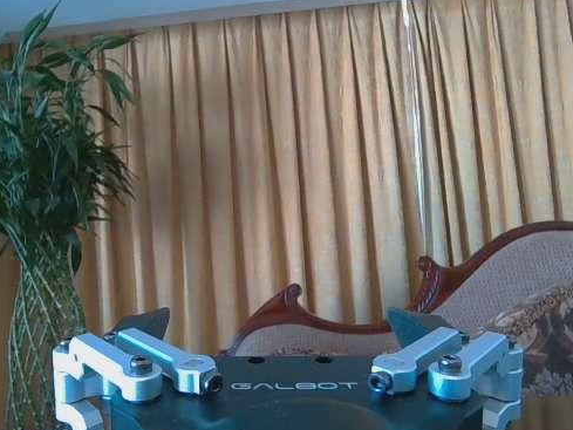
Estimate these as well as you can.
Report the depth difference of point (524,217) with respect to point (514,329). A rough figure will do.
0.8 m.
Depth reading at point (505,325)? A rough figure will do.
1.7 m.
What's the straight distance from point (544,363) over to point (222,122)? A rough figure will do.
1.9 m.
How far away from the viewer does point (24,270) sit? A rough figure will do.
1.7 m.
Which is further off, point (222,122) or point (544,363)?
Point (222,122).
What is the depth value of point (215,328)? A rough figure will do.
2.5 m.
